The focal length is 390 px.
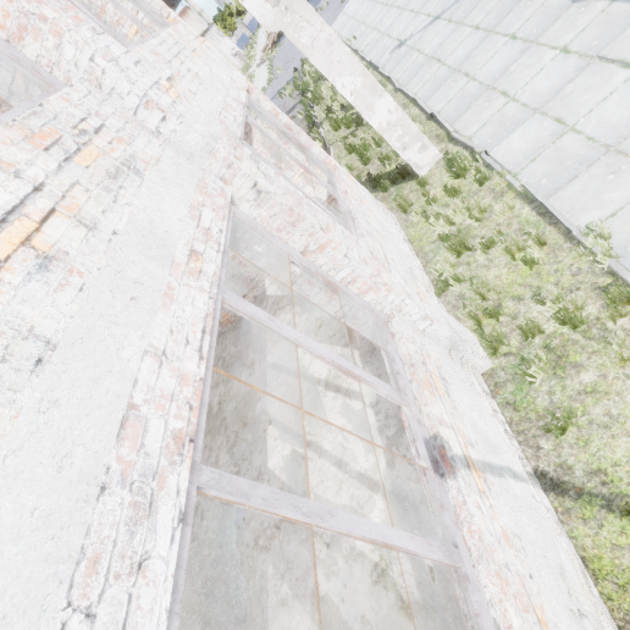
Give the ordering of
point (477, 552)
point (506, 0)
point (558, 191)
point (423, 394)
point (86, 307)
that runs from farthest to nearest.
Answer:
point (506, 0) → point (558, 191) → point (423, 394) → point (477, 552) → point (86, 307)

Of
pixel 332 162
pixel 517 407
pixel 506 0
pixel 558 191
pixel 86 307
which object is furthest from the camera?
pixel 506 0

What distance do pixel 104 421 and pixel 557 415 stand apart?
4759 mm

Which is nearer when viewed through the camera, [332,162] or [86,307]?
[86,307]

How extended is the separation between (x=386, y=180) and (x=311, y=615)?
30.5 ft

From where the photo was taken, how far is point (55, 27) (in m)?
2.66

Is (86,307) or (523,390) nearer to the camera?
(86,307)

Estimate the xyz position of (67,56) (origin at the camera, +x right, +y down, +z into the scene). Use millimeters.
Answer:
(-1749, -1813, 2765)

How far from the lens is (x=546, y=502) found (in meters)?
4.05

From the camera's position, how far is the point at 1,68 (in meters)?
2.76

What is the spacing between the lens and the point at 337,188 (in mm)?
7211

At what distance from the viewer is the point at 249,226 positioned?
3620mm

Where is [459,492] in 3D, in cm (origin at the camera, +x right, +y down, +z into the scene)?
(107, 133, 291)

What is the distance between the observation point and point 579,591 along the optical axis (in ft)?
10.6

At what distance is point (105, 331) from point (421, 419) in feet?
9.09

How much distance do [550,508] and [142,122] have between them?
17.1ft

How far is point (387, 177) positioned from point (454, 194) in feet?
9.63

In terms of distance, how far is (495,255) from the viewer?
6.35 meters

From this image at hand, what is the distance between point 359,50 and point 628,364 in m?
17.9

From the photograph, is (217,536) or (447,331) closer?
(447,331)

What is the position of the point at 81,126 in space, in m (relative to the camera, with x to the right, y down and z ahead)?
(-1.47, -1.17, 2.44)

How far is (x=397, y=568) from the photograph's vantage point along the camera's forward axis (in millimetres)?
3696

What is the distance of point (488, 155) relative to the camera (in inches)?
302
